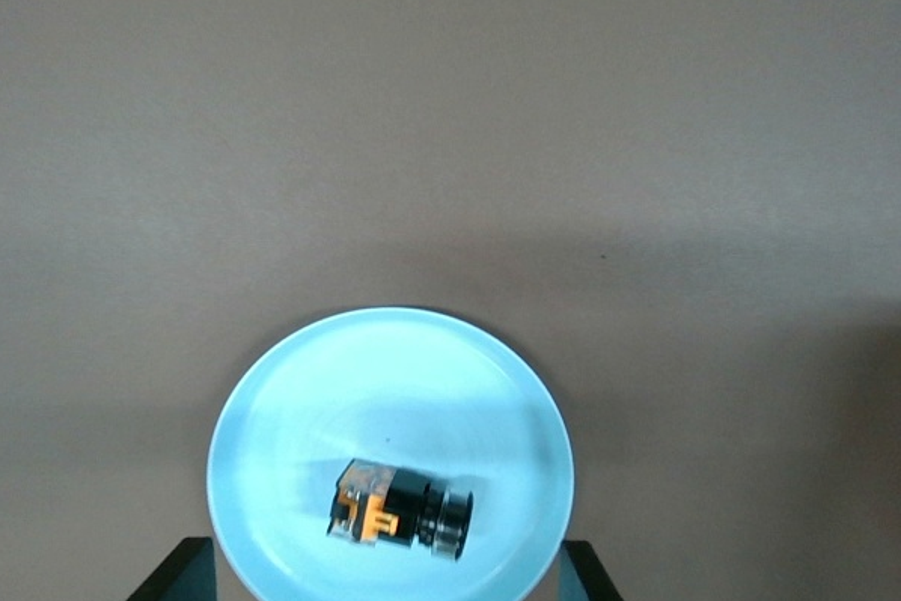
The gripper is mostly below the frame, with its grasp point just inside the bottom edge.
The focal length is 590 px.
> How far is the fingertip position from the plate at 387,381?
144mm
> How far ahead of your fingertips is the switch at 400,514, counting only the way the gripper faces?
110mm
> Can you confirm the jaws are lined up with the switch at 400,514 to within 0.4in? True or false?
false
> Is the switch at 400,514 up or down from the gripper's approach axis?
down
